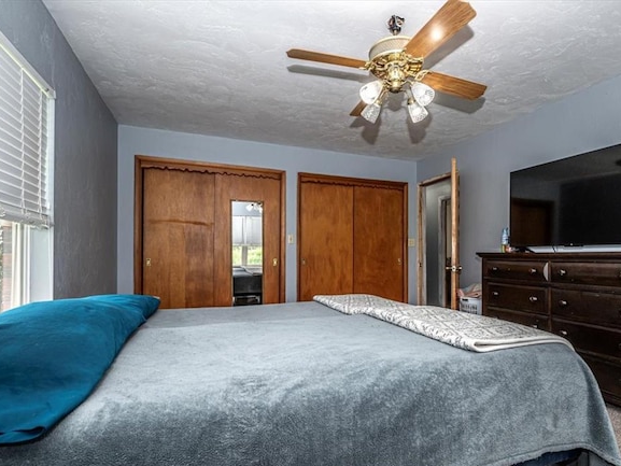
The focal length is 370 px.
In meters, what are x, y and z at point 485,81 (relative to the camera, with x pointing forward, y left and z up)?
(2.71, -1.31, 1.13)

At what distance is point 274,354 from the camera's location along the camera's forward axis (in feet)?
4.20

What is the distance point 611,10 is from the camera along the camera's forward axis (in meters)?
1.89

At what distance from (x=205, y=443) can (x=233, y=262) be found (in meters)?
3.48

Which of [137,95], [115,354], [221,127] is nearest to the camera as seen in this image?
[115,354]

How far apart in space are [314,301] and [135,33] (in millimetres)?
2022

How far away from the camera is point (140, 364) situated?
1198mm

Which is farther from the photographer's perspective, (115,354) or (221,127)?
(221,127)

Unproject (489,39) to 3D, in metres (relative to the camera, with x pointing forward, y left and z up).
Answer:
(2.17, -1.07, 1.16)

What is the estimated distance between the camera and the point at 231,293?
428 centimetres

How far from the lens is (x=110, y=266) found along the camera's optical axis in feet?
11.3

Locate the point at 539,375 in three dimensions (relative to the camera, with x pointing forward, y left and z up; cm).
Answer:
(128, -81, -50)

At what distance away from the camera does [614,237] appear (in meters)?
2.47

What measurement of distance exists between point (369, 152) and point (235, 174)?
5.61ft

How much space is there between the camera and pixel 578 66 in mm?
2482

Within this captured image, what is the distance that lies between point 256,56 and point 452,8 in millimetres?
1403

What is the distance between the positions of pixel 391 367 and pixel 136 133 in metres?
3.73

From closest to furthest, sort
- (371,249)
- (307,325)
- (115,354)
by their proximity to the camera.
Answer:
(115,354) < (307,325) < (371,249)

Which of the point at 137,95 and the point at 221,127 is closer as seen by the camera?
the point at 137,95

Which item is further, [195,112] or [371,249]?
[371,249]

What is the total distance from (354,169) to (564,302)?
9.50 feet

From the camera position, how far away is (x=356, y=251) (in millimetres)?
4819

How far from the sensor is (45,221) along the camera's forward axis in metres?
1.96
